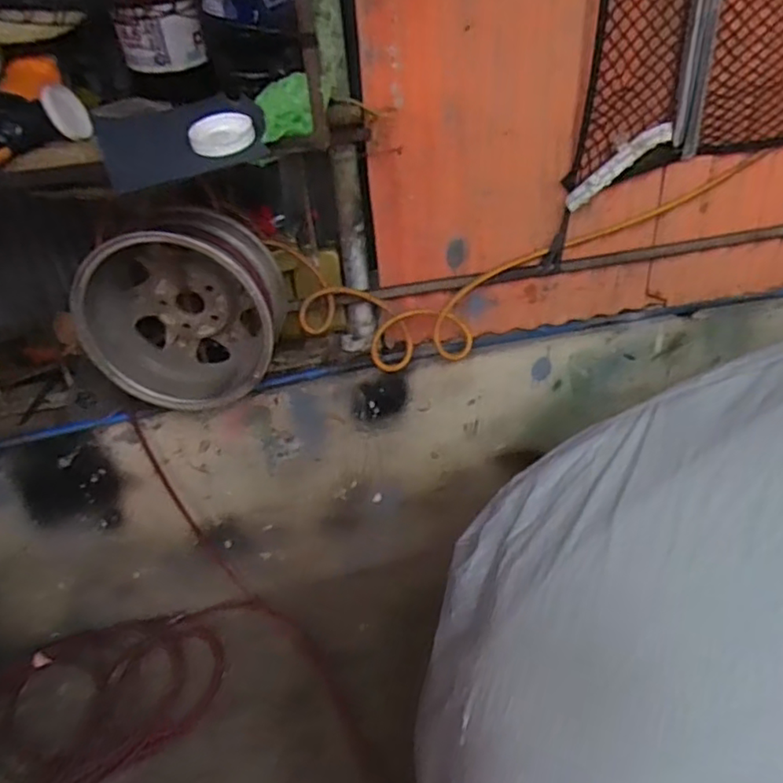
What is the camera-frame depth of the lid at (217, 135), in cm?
98.8
